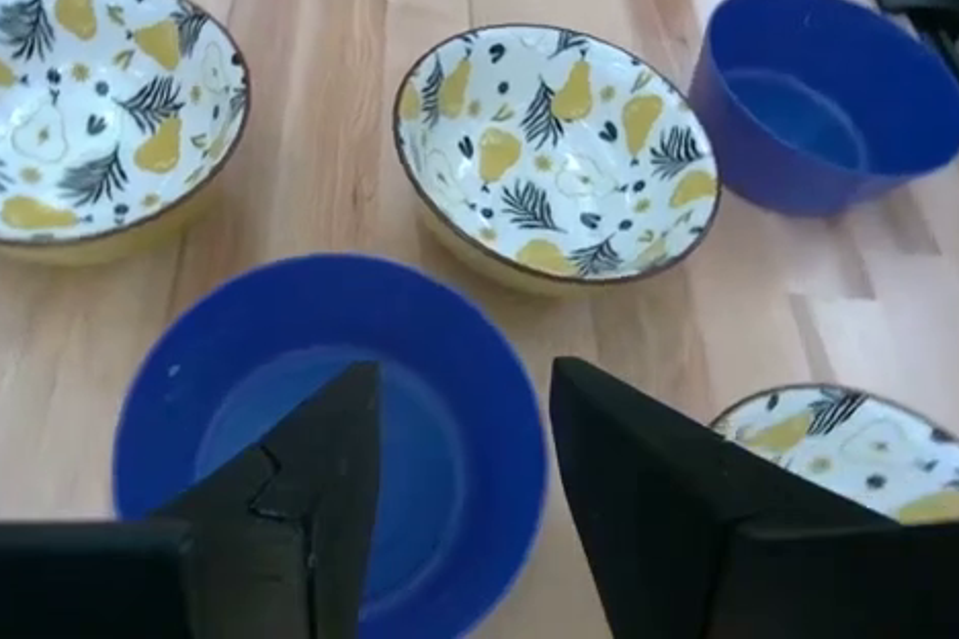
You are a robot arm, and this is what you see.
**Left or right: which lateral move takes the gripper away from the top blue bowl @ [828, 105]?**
left

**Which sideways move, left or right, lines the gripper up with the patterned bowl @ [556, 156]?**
right

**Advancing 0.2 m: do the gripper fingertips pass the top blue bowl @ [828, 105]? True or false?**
false

